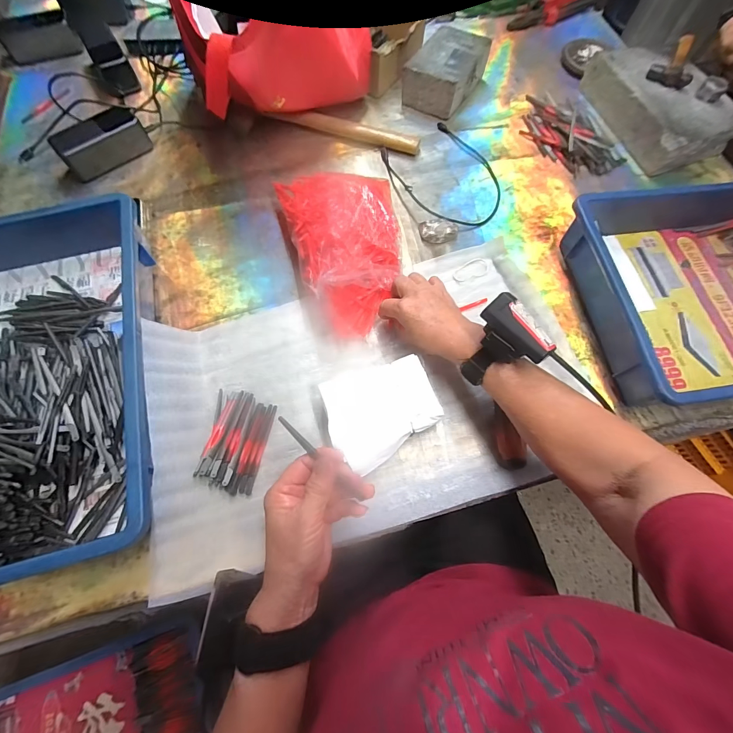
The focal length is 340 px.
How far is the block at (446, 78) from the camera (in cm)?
61.4
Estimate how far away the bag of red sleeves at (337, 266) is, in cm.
45.7
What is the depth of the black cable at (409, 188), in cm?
54.6
